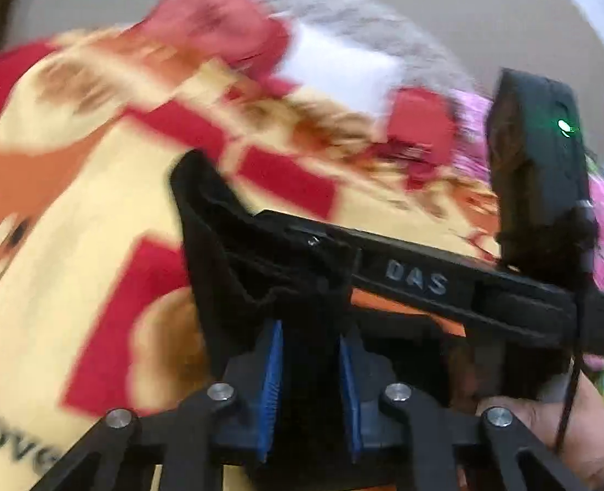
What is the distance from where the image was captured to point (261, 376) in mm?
90

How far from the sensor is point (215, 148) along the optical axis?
0.324m

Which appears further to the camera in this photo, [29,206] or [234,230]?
[29,206]

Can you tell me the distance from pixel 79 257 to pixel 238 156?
18.8 cm

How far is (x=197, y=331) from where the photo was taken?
0.212 meters

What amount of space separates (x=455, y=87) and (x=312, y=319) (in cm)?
113.1

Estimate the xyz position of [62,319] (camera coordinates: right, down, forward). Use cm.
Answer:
(-14.6, 4.5, 16.5)

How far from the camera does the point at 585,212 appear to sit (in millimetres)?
87

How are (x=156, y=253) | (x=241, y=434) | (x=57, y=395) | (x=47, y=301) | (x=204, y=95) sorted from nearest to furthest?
1. (x=241, y=434)
2. (x=57, y=395)
3. (x=47, y=301)
4. (x=156, y=253)
5. (x=204, y=95)

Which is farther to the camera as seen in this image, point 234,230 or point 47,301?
point 47,301

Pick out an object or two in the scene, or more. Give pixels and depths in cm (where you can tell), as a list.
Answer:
- pants (238, 265)
- loud blanket (68, 232): 21.1 cm
- red pillow (221, 18): 70.7 cm
- white pillow (341, 67): 80.5 cm

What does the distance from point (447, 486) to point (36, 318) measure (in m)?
0.217

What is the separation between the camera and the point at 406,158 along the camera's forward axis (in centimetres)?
87.4

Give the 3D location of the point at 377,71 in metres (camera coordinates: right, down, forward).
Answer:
(0.212, -0.489, 0.844)

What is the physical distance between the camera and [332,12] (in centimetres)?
83.5

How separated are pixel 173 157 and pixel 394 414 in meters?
0.301

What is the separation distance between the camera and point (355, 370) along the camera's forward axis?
93mm

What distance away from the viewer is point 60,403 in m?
0.130
